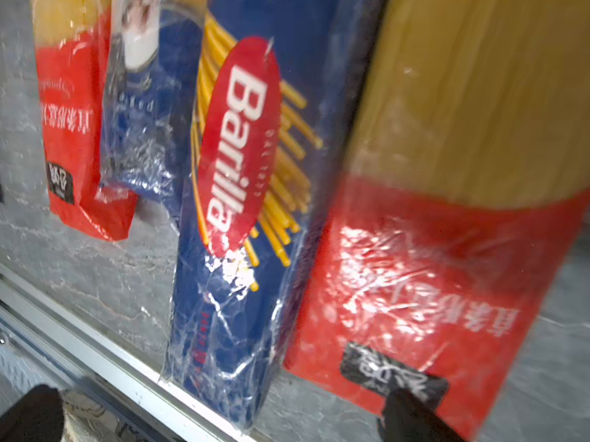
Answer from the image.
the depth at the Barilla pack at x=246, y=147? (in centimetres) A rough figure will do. 14cm or so.
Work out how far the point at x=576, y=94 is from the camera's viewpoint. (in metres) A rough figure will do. Around 0.12m.
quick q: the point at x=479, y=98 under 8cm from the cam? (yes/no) no
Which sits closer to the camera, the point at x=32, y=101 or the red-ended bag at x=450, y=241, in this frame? I'd say the red-ended bag at x=450, y=241.
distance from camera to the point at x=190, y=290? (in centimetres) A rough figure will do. Roughly 16cm.
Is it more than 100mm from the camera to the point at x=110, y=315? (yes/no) yes
